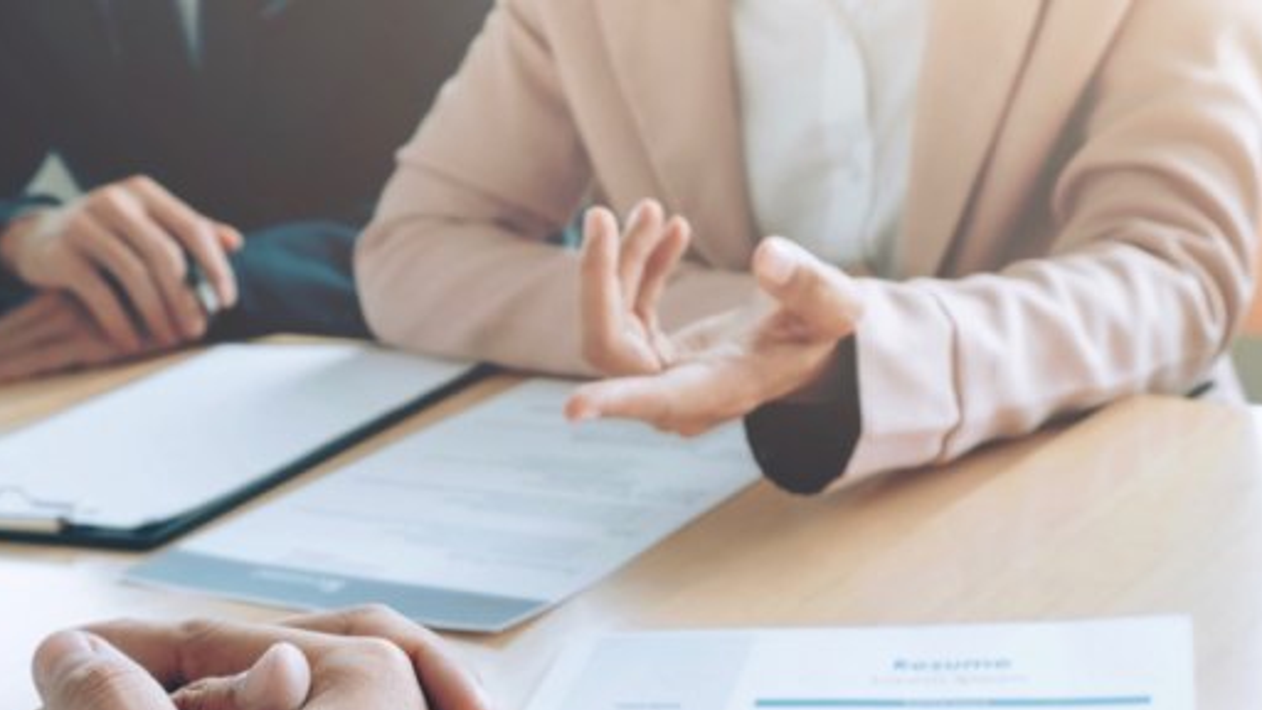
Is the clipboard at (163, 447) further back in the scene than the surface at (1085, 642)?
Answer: Yes.
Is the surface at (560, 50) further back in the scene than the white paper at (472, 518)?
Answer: Yes.
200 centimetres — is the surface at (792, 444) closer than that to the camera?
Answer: Yes.
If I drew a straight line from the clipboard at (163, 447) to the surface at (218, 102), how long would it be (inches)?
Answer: 26.9 inches.
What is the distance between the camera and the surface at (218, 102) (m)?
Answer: 1.984 metres.
